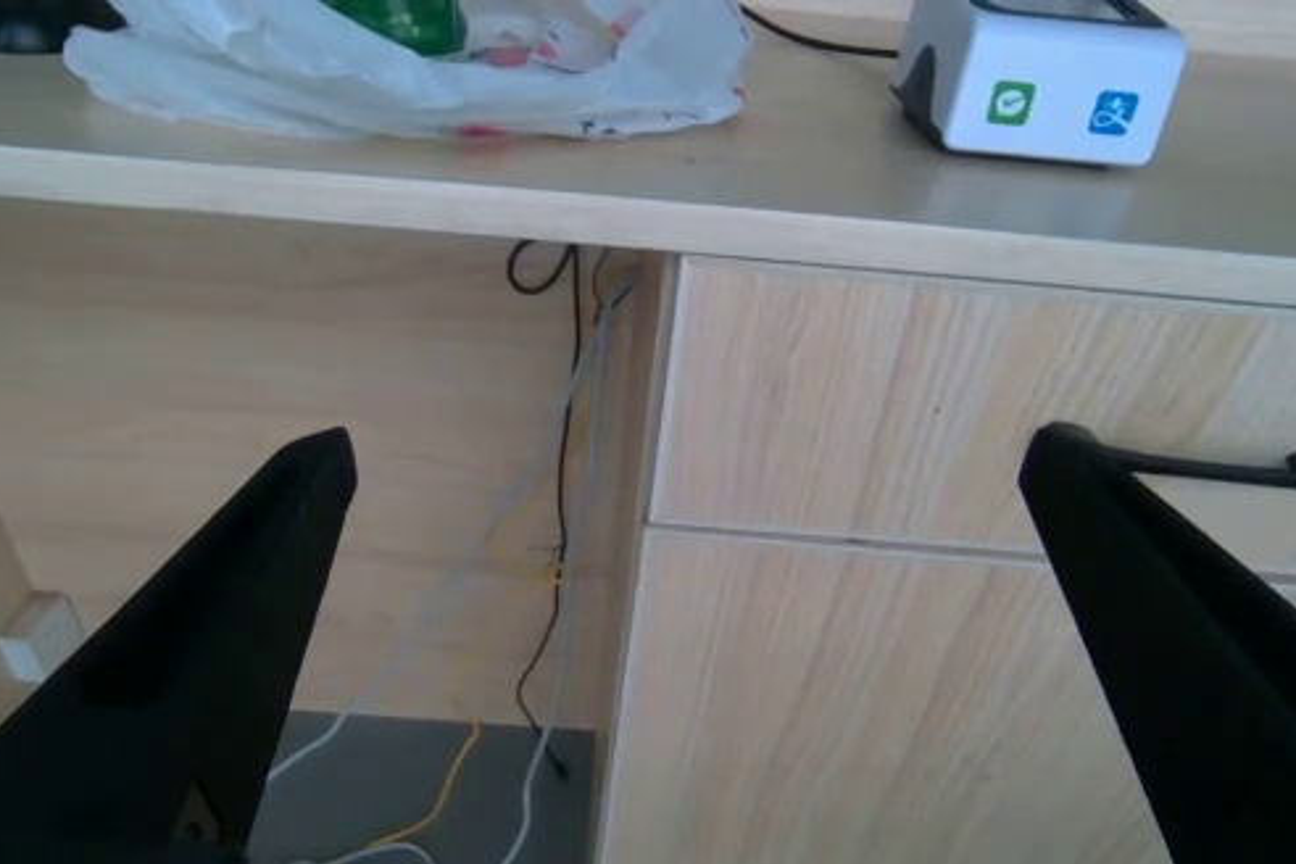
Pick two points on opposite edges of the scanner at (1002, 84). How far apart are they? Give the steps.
Physical size ≈ 11.9 cm
Edges: (894, 84), (1178, 84)
Size in the image = 1178 - 894 = 284 px
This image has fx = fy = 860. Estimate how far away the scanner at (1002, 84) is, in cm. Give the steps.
Distance from the camera = focal length * physical size / size in the image = 860 * 11.9 / 284 = 36.0 cm
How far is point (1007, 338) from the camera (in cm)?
34.2
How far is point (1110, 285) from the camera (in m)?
0.325
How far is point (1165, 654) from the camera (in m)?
0.094
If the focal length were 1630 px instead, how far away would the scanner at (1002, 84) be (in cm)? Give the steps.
Distance from the camera = focal length * physical size / size in the image = 1630 * 11.9 / 284 = 68.3 cm
